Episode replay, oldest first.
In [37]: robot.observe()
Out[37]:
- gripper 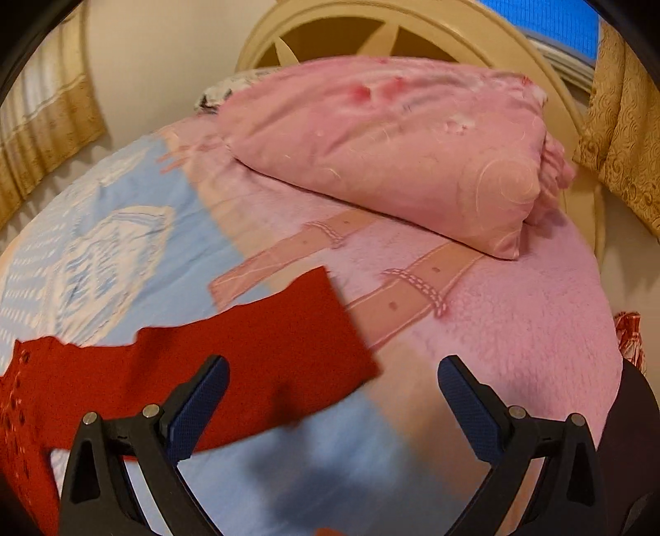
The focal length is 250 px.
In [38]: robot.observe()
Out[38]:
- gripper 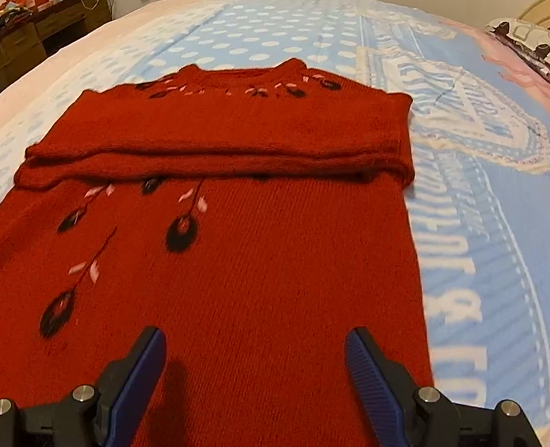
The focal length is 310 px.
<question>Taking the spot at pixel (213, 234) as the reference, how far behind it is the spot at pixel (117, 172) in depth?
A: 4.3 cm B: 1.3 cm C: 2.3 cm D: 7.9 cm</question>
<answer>A: 4.3 cm</answer>
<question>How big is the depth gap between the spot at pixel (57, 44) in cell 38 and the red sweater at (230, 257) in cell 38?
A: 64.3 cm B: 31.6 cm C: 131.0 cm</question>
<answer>C: 131.0 cm</answer>
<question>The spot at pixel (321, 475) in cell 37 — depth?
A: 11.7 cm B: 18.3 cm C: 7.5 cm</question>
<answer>A: 11.7 cm</answer>
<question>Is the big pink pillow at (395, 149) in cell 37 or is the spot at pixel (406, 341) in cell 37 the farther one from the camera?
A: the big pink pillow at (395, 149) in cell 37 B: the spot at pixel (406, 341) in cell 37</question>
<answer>A: the big pink pillow at (395, 149) in cell 37</answer>
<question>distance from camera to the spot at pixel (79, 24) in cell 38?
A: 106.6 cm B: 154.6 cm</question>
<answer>B: 154.6 cm</answer>
